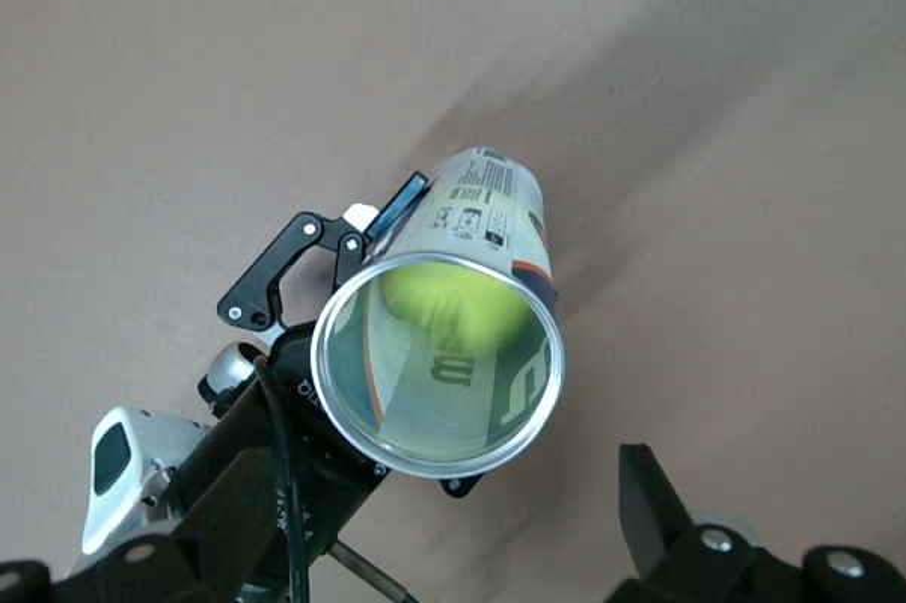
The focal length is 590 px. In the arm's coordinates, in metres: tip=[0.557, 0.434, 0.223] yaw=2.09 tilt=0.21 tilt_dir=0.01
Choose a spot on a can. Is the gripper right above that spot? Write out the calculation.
Can: pixel (440, 361)
Going straight down, the gripper lands at: (465, 381)
Offset right in the image ≈ -0.011 m
Offset up in the image ≈ 0.001 m
Image right, in the arm's axes = (cos(yaw), sin(yaw)) = (cos(2.09), sin(2.09)) = (-0.496, 0.868)
Image up, in the arm's axes = (-sin(yaw), cos(yaw)) = (-0.868, -0.496)
Move = offset right × image right + offset up × image up = -0.011 × (-0.496, 0.868) + 0.001 × (-0.868, -0.496) = (0.005, -0.010) m
New position = tip + move = (0.557, 0.434) + (0.005, -0.010) = (0.562, 0.424) m
Distance to move = √(0.005² + (-0.010)²) = 0.011 m
Lined up (within 0.02 m)? 0.011 < 0.02, so yes
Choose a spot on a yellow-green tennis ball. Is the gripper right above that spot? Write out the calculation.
Yellow-green tennis ball: pixel (454, 302)
Going straight down, the gripper lands at: (465, 381)
Offset right in the image ≈ -0.007 m
Offset up in the image ≈ 0.020 m
Image right, in the arm's axes = (cos(yaw), sin(yaw)) = (cos(2.09), sin(2.09)) = (-0.496, 0.868)
Image up, in the arm's axes = (-sin(yaw), cos(yaw)) = (-0.868, -0.496)
Move = offset right × image right + offset up × image up = -0.007 × (-0.496, 0.868) + 0.020 × (-0.868, -0.496) = (-0.014, -0.016) m
New position = tip + move = (0.557, 0.434) + (-0.014, -0.016) = (0.543, 0.418) m
Distance to move = √((-0.014)² + (-0.016)²) = 0.021 m
Lined up (within 0.02 m)? 0.021 ≥ 0.02, so no
